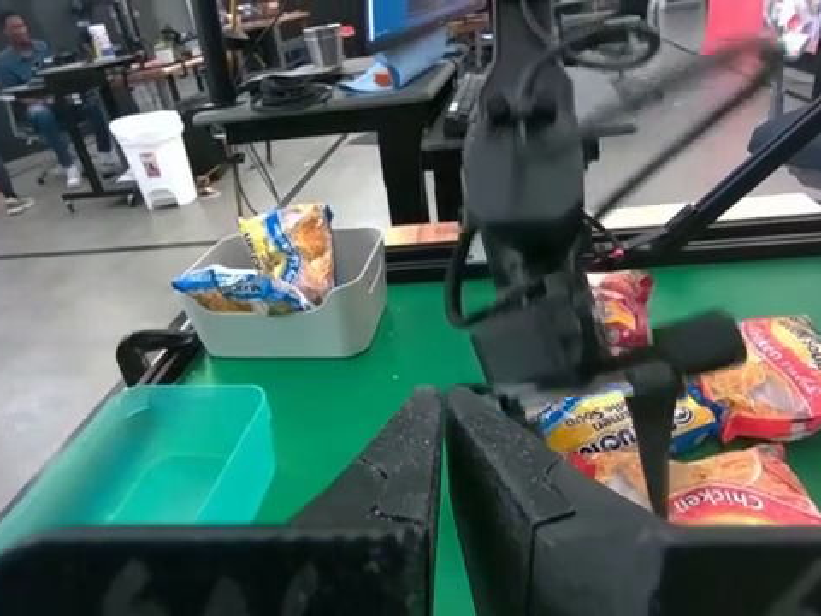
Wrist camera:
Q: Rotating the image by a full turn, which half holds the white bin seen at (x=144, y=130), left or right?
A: left
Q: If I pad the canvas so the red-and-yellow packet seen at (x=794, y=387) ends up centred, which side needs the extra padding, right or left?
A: right
